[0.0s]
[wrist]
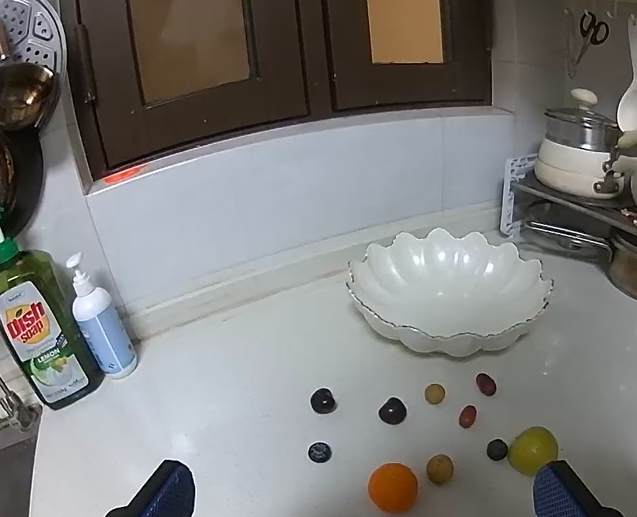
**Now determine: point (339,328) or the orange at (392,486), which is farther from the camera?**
point (339,328)

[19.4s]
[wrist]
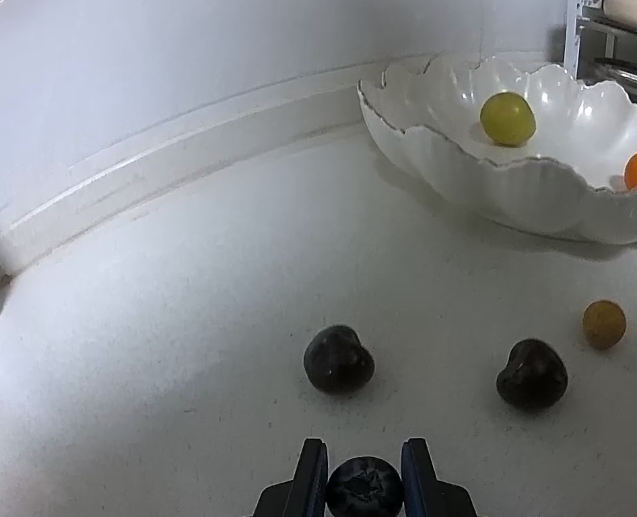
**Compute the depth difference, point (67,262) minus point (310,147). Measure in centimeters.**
-7.9 cm

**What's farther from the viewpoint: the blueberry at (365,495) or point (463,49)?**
point (463,49)

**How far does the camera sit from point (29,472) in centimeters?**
15.3 cm

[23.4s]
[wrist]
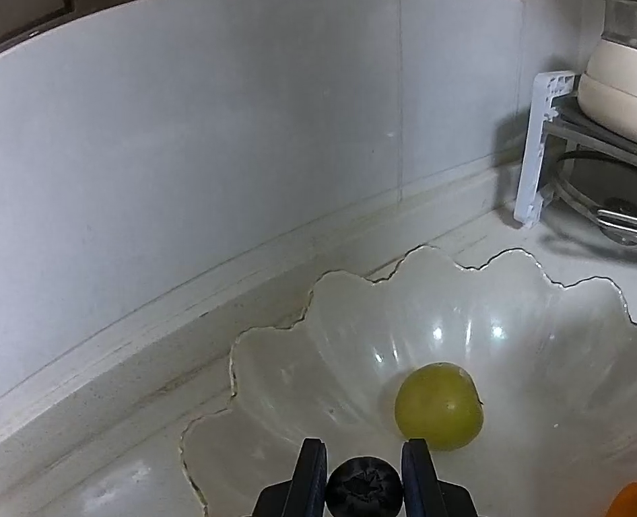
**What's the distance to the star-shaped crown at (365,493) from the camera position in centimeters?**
9.8 cm

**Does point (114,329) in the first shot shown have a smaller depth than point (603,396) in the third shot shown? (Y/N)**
N

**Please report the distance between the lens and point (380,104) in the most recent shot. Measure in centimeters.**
30.7 cm

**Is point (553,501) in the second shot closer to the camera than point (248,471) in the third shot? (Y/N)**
Y

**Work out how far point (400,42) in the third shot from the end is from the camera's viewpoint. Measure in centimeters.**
69.2 cm

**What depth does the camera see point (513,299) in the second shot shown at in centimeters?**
19.2 cm

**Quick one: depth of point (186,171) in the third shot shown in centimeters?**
24.1 cm

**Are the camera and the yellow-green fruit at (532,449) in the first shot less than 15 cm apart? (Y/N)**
N

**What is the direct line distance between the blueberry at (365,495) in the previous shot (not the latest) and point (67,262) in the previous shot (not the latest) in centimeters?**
31.9 cm

